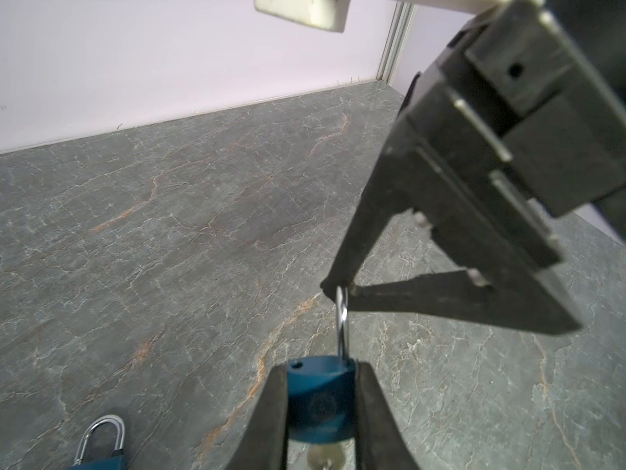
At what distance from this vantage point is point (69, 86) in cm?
40.1

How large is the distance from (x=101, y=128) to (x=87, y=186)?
13.5 cm

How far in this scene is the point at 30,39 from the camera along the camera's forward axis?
13.88 inches

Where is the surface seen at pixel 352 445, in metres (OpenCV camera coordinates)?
(0.030, 0.150, 0.203)

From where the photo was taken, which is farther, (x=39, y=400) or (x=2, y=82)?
(x=2, y=82)

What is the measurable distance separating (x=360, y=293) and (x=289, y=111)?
52.3 cm

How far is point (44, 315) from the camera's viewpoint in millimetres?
264

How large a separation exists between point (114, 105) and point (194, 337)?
0.408 m

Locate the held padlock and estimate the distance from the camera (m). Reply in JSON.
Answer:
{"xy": [319, 393], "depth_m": 0.089}

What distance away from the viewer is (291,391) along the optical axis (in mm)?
90

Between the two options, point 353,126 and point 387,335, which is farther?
point 353,126

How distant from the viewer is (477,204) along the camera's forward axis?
0.058m

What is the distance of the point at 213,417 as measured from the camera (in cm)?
23.4

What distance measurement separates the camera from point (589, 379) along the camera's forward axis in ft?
0.978

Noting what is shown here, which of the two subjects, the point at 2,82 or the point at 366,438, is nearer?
the point at 366,438

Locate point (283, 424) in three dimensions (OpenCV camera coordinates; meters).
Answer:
(-0.008, 0.047, 0.071)

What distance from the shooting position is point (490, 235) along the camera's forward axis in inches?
2.37

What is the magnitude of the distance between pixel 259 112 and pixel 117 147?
0.255 metres
